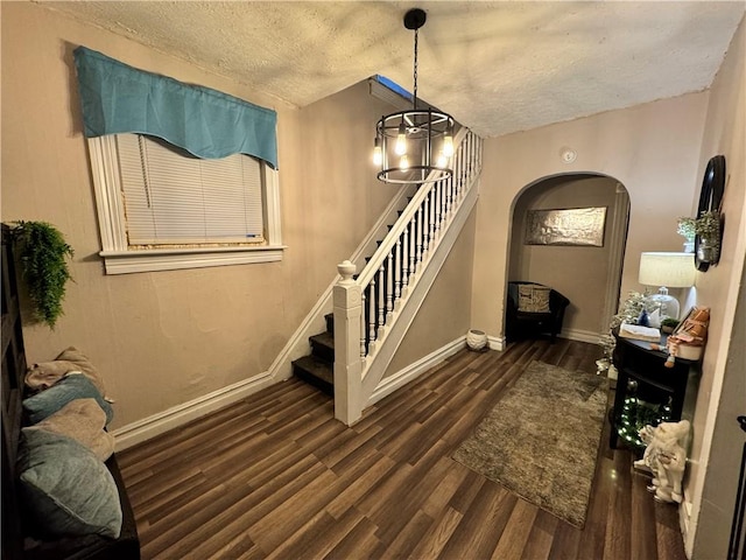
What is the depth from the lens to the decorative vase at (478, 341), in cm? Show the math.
Edge pixels: (465, 340), (488, 340)
Actual span across the view ≈ 28.1 cm
Apparent span = 488 − 465 = 23 px
Focal length ≈ 300 px
Distance from the camera = focal length × actual span ÷ apparent span = 300 × 28.1 ÷ 23 = 366.5 cm
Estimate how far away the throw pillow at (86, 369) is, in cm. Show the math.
Edge pixels: (55, 357), (107, 396)
Actual span across the view ≈ 37.4 cm
Apparent span = √((107 − 55)² + (396 − 357)²) = 65 px
Distance from the camera = focal length × actual span ÷ apparent span = 300 × 37.4 ÷ 65 = 172.6 cm
